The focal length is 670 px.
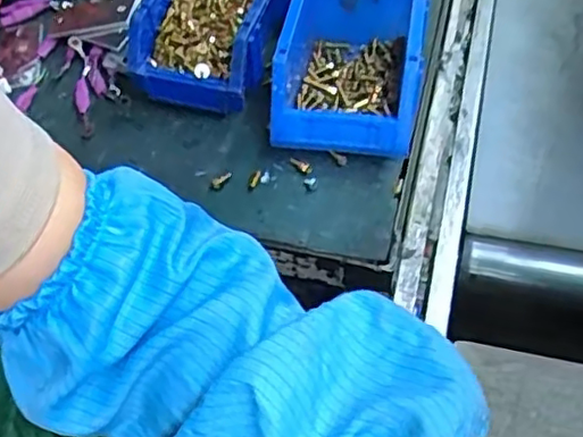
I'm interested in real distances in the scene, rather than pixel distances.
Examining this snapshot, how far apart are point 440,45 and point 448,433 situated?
1.558 feet

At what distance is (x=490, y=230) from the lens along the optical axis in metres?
0.53

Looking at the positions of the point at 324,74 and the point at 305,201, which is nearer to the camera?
the point at 305,201

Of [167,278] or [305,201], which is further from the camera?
[305,201]

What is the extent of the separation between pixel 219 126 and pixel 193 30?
0.09 meters

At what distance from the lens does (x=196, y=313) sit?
0.917ft

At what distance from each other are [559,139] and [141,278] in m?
0.43

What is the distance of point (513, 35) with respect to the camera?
0.67 meters

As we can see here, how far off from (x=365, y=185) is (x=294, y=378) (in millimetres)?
285

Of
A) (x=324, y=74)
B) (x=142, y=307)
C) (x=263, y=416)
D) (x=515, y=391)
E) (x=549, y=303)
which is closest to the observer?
(x=263, y=416)

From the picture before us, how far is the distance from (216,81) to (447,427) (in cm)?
37.7

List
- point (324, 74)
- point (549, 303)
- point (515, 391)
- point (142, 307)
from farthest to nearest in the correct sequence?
point (324, 74) > point (549, 303) > point (515, 391) > point (142, 307)

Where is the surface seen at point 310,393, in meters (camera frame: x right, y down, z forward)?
(0.008, 0.069, 0.263)

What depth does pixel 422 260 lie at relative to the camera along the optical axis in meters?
0.51

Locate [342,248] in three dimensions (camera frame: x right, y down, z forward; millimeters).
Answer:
(37, 22, 486)

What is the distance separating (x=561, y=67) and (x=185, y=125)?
0.35 meters

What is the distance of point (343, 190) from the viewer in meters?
0.53

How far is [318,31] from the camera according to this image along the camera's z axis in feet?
2.01

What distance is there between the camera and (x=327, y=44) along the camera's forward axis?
61.0 centimetres

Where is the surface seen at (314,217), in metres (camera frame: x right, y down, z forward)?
(0.017, 0.000, 0.506)

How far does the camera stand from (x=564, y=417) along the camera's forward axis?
42.6 centimetres

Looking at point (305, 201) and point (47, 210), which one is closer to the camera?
point (47, 210)

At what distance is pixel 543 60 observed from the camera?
643 mm
